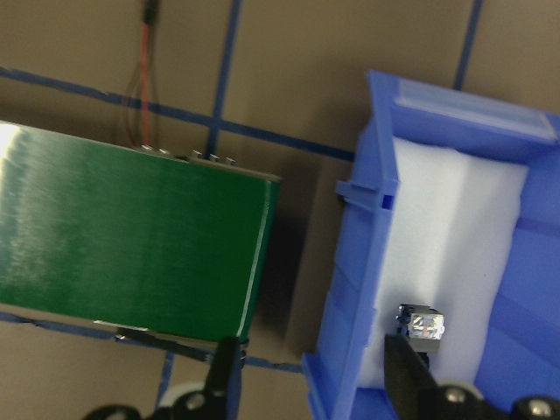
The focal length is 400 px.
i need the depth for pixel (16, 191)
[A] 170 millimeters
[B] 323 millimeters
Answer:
B
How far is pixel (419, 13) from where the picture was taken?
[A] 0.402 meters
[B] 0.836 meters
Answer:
A
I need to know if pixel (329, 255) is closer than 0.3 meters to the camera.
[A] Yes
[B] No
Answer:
B
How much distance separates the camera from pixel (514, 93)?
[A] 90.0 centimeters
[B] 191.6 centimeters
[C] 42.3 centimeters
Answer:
C
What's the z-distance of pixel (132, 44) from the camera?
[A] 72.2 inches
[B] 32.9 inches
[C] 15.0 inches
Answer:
C
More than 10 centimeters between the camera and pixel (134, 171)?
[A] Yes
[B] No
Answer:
A
